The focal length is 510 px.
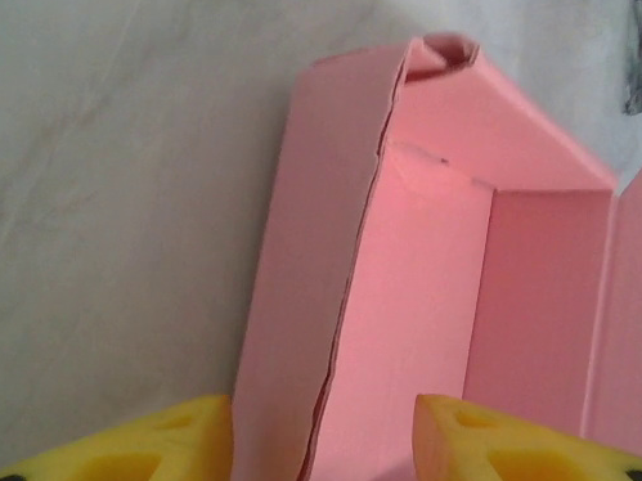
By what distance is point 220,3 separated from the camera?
108 millimetres

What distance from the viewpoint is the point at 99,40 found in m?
0.092

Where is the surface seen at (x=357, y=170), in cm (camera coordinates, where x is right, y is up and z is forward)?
(0.6, 1.2, 8.8)

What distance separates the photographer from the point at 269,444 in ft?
0.313

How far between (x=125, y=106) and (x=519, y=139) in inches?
3.60

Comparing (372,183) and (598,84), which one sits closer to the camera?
(372,183)

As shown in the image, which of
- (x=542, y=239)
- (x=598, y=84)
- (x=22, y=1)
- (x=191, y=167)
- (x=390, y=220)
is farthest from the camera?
(x=598, y=84)

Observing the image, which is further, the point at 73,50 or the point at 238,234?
the point at 238,234

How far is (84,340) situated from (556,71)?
21.1 centimetres

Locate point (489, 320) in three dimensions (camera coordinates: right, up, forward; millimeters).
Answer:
(60, -28, 179)

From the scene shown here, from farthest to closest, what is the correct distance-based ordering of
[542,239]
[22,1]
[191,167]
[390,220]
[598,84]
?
[598,84], [542,239], [390,220], [191,167], [22,1]

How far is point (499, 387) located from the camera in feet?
0.570

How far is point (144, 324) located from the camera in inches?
4.00

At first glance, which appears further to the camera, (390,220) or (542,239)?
(542,239)

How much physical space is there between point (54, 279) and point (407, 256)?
97 mm

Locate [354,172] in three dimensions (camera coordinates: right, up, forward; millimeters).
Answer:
(6, 12, 89)

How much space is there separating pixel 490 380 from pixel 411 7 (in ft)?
0.412

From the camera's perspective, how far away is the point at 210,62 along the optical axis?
107mm

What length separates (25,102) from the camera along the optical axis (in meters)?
0.085

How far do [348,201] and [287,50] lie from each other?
0.052 m

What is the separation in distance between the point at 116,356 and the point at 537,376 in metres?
0.132

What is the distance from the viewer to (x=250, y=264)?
118 millimetres

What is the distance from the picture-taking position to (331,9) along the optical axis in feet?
0.423
